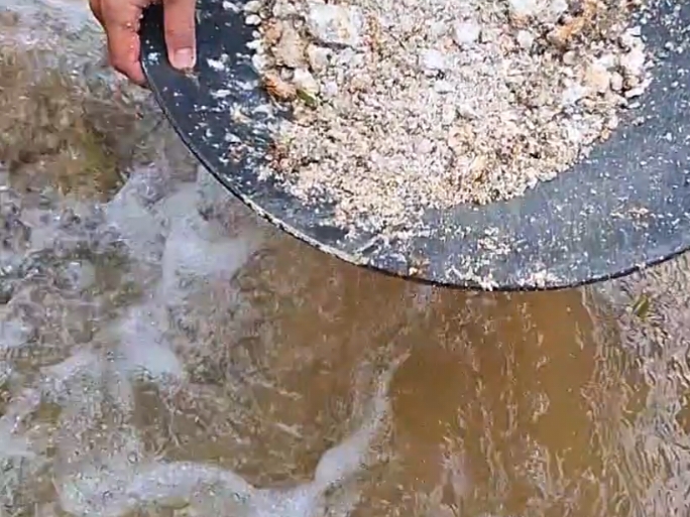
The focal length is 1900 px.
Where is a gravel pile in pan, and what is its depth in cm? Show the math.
Location: (439, 54)
Opposite edges: (257, 69), (636, 32)
Apparent span = √((636 - 257)² + (69 - 32)²) = 381 px
Physical span ≈ 26.9 cm
Distance = focal length · physical span / apparent span = 1900 · 26.9 / 381 = 134.1 cm
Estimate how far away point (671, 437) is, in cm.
153.2
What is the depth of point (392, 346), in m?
1.570
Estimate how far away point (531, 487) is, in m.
1.509
